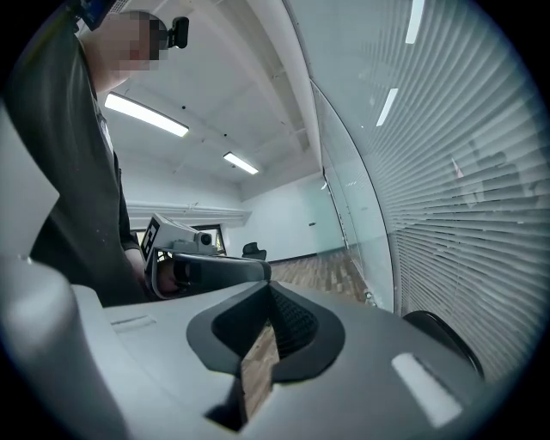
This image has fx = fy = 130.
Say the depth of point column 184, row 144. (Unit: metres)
Roughly 2.64 meters
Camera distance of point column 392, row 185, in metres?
Roughly 0.53 meters
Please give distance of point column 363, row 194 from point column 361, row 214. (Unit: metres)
Roughly 0.32 meters
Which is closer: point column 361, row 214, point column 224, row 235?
Point column 361, row 214
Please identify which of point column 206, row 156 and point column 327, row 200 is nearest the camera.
Point column 206, row 156
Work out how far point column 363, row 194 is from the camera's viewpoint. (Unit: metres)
Roughly 1.03 meters
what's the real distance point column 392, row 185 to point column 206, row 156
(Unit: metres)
Roughly 4.18 meters
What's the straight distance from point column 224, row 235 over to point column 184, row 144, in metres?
Roughly 3.38 meters
